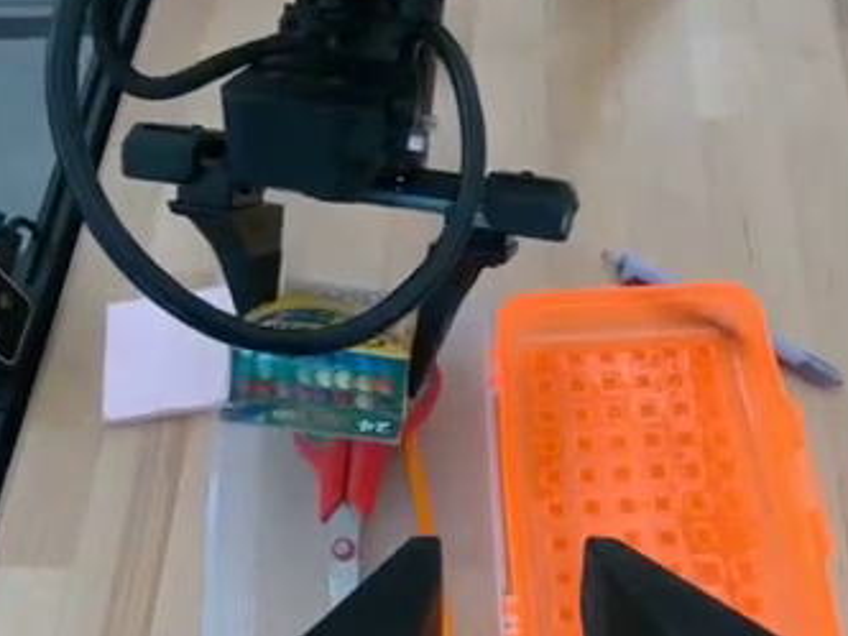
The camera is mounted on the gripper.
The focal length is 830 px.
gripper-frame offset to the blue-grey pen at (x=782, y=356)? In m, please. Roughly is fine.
Right 0.17 m / down 0.06 m / forward 0.33 m.

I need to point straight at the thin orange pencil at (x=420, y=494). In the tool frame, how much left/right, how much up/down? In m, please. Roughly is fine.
Left 0.02 m / down 0.11 m.

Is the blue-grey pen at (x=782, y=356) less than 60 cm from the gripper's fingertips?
Yes.

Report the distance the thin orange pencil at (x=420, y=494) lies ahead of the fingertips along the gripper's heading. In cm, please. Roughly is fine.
28 cm.

